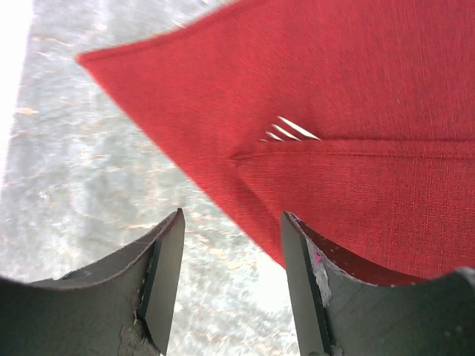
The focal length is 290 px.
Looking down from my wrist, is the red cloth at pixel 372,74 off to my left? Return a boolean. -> False
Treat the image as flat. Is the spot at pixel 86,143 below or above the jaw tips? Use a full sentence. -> The spot at pixel 86,143 appears above the jaw tips in the image.
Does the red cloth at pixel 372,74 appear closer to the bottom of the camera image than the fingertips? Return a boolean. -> False.
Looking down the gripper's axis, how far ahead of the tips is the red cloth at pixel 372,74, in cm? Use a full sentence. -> The along-axis distance from the fingertips to the red cloth at pixel 372,74 works out to 8.4 cm.
